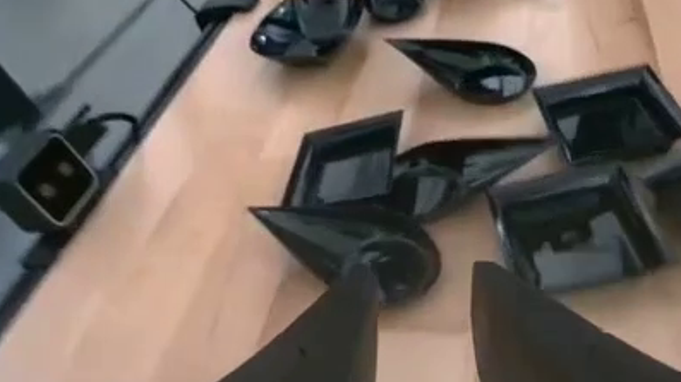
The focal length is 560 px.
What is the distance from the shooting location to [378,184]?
0.933ft

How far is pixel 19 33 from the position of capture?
10.549ft

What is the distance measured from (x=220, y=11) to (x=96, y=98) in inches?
80.97

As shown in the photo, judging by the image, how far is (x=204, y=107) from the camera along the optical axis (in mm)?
415

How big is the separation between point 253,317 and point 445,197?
108 millimetres

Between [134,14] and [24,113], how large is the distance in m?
0.825

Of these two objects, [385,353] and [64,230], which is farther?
[64,230]

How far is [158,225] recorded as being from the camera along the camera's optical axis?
0.333 m

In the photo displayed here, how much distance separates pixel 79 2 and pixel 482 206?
360.3 cm

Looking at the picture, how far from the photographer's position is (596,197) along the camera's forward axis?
0.807ft

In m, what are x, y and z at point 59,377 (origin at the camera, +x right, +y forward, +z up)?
(-0.134, 0.272, -0.089)

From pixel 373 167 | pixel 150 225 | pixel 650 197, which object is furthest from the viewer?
pixel 150 225

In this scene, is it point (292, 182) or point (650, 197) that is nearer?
point (650, 197)

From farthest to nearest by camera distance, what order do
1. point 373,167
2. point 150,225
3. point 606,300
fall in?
point 150,225 > point 373,167 > point 606,300

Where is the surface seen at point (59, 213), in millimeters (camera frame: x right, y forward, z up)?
(-165, 336, -13)

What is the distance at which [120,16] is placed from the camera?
2980mm

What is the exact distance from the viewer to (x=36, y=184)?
0.326 meters

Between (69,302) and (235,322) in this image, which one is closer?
(235,322)

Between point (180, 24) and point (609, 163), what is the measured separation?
2693mm

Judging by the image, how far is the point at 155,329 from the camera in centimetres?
27.7

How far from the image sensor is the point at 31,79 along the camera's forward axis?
8.834 feet

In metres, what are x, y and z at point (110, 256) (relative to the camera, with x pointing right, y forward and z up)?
(-0.131, 0.326, -0.037)

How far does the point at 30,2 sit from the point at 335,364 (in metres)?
4.160
